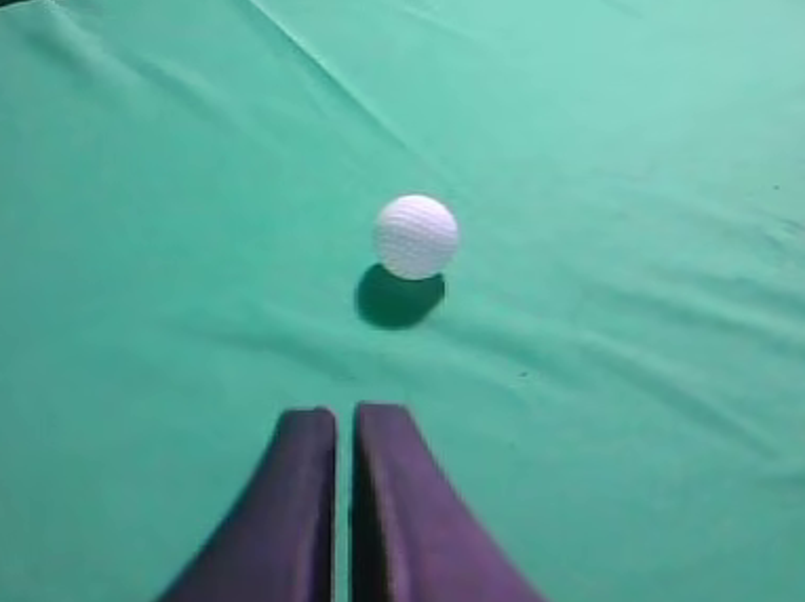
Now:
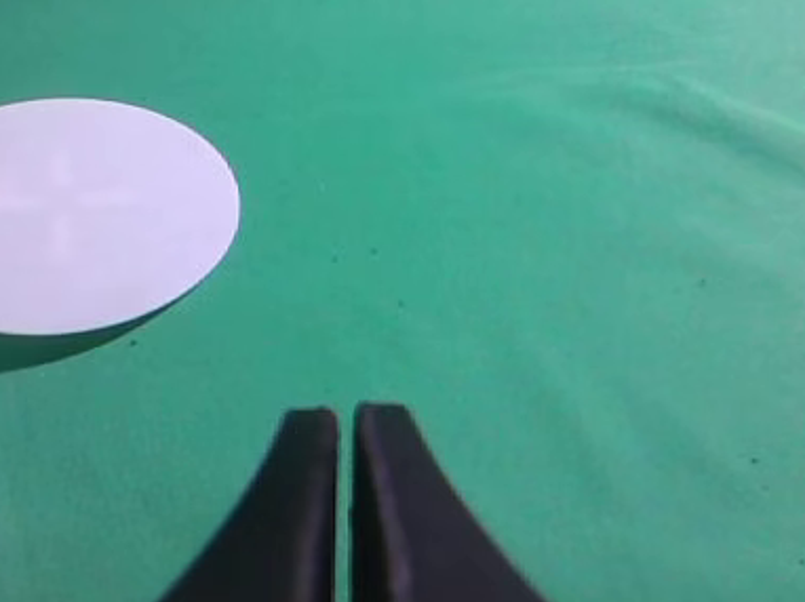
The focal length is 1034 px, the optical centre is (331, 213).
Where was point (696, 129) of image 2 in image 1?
[269, 346]
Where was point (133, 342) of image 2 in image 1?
out of view
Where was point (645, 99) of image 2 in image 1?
[228, 324]
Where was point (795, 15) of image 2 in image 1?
[338, 222]
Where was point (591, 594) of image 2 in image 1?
out of view
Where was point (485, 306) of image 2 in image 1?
[110, 558]
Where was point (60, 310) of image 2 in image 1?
out of view
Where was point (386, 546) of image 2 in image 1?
on the gripper
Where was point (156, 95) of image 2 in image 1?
out of view
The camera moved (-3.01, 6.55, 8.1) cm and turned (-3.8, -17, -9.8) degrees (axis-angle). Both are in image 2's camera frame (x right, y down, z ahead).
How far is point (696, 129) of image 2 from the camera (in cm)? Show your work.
Same point in image 1: (269, 346)
Lens distortion: small
Without the rotation = (269, 346) rotated by (3.8, 17, 9.8) degrees = (562, 293)
Parallax in y = 293 - 129 = 164 px
Pixels from centre = 293 - 213 = 80 px
Depth = (focal length · move down - pixels from centre · move ahead) / parallax = (1034 · 6.55 - 80 · 8.1) / 164 = (6772.7 - 648) / 164 = 6124.7 / 164 = 37.3 cm
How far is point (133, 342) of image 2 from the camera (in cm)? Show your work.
Same point in image 1: out of view, so can't triangulate
Estimated depth ≈ 31.0 cm
